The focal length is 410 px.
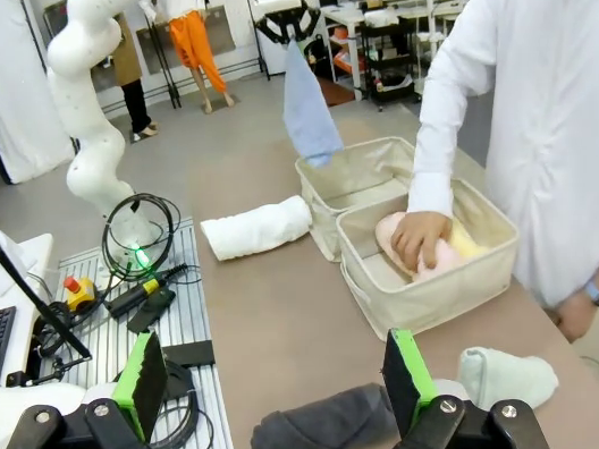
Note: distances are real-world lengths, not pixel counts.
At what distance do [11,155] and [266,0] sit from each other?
3998 millimetres

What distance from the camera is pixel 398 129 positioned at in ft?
9.694

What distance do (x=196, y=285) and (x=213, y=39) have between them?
3.645 m

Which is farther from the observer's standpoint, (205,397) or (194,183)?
(194,183)

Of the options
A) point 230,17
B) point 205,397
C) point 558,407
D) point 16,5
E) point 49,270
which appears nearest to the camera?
point 558,407

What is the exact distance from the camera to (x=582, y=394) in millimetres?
525

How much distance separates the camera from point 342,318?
74.6cm

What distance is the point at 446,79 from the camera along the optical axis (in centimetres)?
74.3

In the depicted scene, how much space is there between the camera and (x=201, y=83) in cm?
370.2

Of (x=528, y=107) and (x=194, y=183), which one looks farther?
(x=194, y=183)

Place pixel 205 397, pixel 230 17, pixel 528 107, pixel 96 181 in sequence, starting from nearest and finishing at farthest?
pixel 528 107 < pixel 205 397 < pixel 96 181 < pixel 230 17

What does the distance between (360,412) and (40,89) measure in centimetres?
402.9

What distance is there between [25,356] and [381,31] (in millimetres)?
3059

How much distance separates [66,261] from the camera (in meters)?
1.221

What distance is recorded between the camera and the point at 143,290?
104.3 cm

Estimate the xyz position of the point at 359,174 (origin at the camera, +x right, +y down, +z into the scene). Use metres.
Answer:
(0.146, -0.123, 0.996)

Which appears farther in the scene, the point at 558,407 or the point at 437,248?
the point at 437,248

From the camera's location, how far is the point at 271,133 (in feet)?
10.637

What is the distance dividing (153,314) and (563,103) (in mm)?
1008

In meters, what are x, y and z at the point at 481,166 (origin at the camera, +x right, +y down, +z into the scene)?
(1.188, -0.375, 2.487)

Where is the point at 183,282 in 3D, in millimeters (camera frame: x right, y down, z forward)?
(-314, 159, 1077)

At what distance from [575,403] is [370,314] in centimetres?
39.9

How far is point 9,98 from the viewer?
10.289ft
